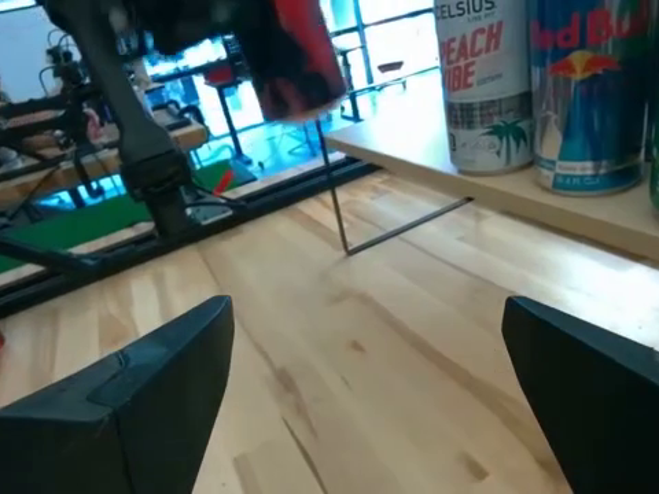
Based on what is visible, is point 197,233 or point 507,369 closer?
point 507,369

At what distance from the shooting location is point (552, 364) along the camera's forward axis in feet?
0.28

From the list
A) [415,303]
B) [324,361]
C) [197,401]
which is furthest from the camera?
[415,303]

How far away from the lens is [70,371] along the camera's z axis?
0.45 m

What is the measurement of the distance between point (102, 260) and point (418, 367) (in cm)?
48.4

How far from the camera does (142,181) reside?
24.01 inches

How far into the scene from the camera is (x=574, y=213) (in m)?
0.22

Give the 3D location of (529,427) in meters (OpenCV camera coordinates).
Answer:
(0.127, 0.115, 0.280)

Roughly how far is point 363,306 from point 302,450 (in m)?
0.16

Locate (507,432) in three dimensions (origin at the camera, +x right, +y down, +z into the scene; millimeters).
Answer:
(113, 118, 281)

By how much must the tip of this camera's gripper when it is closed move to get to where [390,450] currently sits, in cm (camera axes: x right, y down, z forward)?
(2.7, 11.5, 18.1)

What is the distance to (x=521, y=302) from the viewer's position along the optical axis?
100mm

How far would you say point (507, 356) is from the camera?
337 mm

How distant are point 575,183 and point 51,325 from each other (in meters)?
0.58

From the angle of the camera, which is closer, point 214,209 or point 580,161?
point 580,161

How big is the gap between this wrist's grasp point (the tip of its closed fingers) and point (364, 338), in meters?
0.29

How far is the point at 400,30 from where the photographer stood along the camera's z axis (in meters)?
4.71

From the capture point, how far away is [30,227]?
140.6 cm

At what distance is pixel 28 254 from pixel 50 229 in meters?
0.93

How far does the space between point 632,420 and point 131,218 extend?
155.5cm

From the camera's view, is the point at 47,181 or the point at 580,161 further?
the point at 47,181

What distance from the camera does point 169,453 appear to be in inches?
2.93

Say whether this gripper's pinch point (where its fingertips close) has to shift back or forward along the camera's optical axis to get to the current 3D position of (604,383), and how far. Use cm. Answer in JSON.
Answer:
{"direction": "back", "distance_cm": 3.6}

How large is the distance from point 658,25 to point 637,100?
31 mm

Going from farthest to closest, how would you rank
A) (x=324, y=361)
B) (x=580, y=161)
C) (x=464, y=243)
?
(x=464, y=243) > (x=324, y=361) > (x=580, y=161)

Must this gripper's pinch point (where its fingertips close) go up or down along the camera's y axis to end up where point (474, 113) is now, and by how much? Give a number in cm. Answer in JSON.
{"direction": "up", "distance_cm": 9.6}

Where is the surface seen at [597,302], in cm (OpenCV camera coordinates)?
(22.3, 4.6, 36.4)
